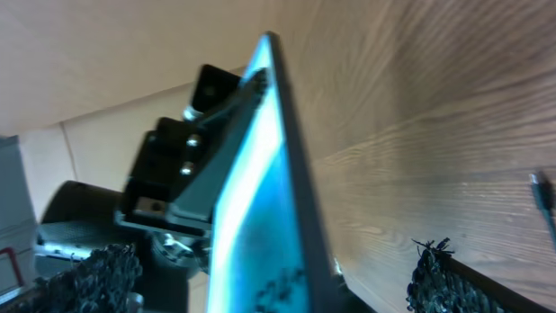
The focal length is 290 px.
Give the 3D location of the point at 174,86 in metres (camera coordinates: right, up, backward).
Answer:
(-0.330, 0.222, -0.925)

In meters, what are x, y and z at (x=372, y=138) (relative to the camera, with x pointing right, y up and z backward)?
(0.141, 0.028, -0.435)

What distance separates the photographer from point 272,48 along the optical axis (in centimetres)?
13.9

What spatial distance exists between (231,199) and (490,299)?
0.098 m

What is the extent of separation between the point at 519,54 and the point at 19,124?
1105 mm

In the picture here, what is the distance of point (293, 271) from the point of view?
6.7cm

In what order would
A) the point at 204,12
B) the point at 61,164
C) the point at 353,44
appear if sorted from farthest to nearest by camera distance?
the point at 61,164, the point at 204,12, the point at 353,44

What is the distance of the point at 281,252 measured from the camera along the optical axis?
2.94 inches

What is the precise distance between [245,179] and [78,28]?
60.3 centimetres

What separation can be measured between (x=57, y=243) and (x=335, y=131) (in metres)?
0.455

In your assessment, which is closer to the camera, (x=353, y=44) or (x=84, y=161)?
(x=353, y=44)

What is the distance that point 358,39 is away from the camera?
0.374 meters

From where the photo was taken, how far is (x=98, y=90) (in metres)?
0.784

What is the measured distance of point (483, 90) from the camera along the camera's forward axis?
24.0 cm

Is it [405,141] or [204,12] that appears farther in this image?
[204,12]

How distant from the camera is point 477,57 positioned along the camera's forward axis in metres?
0.234

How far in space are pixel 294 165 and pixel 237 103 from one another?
2.91 inches

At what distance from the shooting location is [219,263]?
0.127 m

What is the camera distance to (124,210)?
15.9 centimetres

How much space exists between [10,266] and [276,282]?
126.47 inches

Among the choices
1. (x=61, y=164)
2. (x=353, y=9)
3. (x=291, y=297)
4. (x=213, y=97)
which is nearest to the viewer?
(x=291, y=297)

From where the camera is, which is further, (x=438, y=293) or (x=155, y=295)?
(x=155, y=295)

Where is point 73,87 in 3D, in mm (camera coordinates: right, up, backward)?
(-518, 174, -730)
